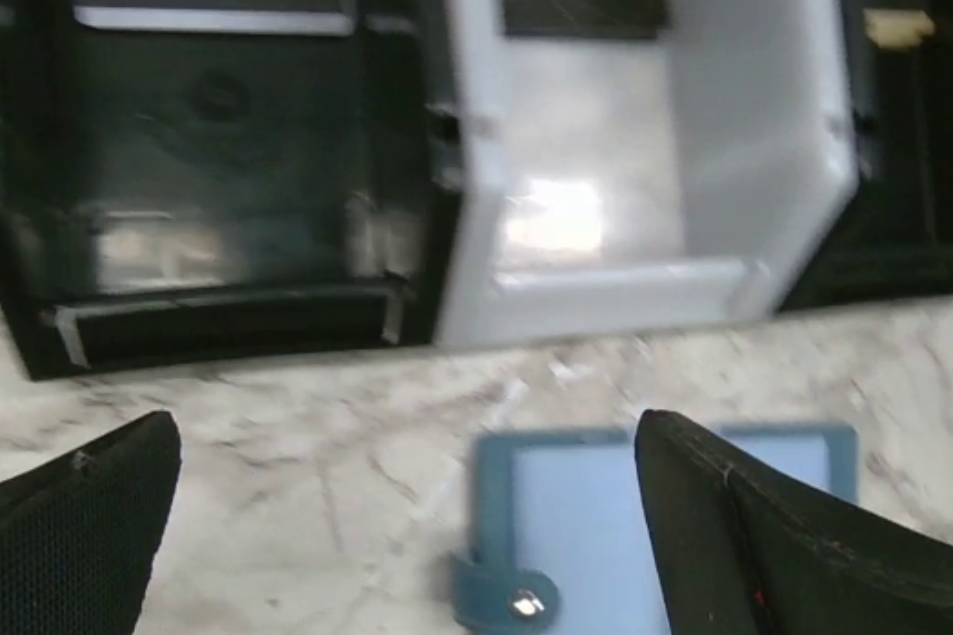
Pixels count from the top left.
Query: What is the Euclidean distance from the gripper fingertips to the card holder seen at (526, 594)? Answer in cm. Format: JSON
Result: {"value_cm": 12.5}
